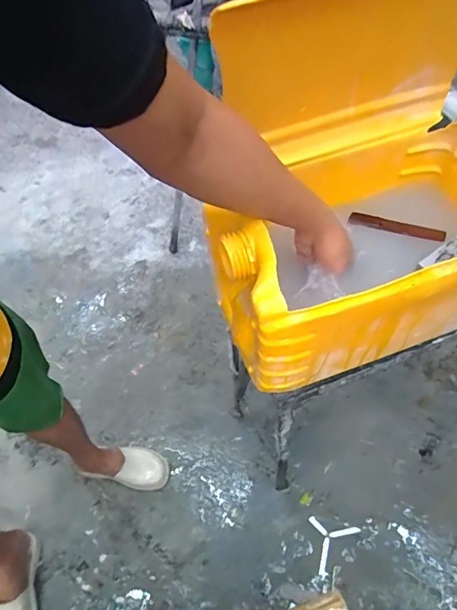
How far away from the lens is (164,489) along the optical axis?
1.124 meters

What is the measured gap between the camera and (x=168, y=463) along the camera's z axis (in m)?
1.155

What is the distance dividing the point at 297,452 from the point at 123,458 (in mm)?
483

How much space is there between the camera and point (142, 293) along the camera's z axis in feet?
5.135

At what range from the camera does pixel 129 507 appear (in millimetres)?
1107

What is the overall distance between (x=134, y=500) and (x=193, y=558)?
215mm

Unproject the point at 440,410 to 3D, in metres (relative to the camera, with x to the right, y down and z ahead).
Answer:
(0.623, 0.313, 1.230)

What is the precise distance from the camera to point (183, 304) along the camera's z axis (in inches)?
59.94

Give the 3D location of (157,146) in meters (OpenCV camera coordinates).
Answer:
(-0.059, -0.132, 0.369)

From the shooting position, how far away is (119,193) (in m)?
1.915

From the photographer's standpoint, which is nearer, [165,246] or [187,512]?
[187,512]

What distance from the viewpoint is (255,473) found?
1132mm

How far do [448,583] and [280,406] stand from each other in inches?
28.02

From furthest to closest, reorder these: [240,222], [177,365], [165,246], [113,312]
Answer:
[165,246] > [113,312] > [177,365] > [240,222]

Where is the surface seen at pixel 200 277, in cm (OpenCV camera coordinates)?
(-10.2, -9.8, 159.4)

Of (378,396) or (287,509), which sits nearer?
(287,509)

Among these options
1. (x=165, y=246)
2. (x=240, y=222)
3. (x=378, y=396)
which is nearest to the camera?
(x=240, y=222)

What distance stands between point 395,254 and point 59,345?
118.4 cm

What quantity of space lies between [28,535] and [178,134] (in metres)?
1.085

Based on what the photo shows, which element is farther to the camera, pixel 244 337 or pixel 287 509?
pixel 287 509

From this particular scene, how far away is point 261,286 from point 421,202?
1.209ft

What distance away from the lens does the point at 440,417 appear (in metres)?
1.220

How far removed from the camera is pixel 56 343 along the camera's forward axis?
1.473 meters
